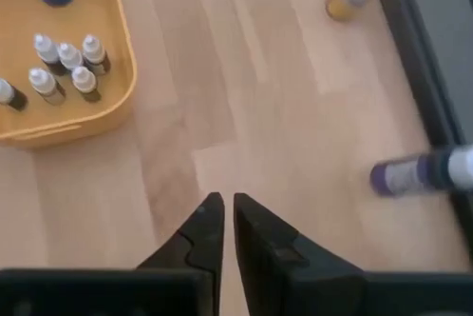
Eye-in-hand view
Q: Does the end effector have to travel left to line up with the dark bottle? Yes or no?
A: no
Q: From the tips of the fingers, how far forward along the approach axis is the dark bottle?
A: The forward offset of the dark bottle from the gripper's fingertips along the tool axis is 11.9 centimetres.
